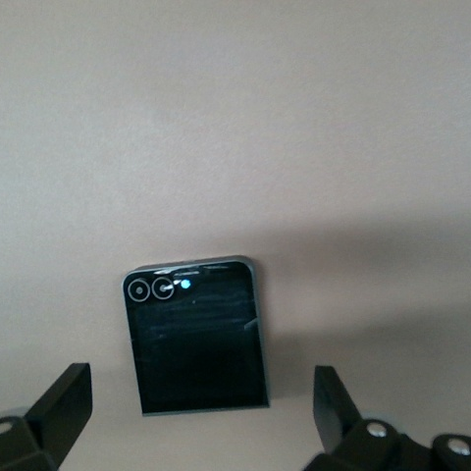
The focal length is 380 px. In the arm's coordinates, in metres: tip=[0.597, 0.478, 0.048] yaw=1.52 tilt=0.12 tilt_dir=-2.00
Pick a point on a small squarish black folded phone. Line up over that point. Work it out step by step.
Small squarish black folded phone: at (197, 335)
Going straight down, the gripper lands at: (220, 339)
Gap right in the picture ≈ -0.012 m
Gap up in the picture ≈ 0.002 m
Picture right, in the arm's axes = (cos(yaw), sin(yaw)) = (cos(1.52), sin(1.52)) = (0.051, 0.999)
Picture up, in the arm's axes = (-sin(yaw), cos(yaw)) = (-0.999, 0.051)
Move = gap right * picture right + gap up * picture up = -0.012 * (0.051, 0.999) + 0.002 * (-0.999, 0.051) = (-0.003, -0.012) m
New position = tip + move = (0.597, 0.478) + (-0.003, -0.012) = (0.594, 0.466) m
Distance to move = sqrt((-0.003)^2 + (-0.012)^2) = 0.012 m
Already lined up (within 0.02 m)? 0.012 < 0.02, so yes
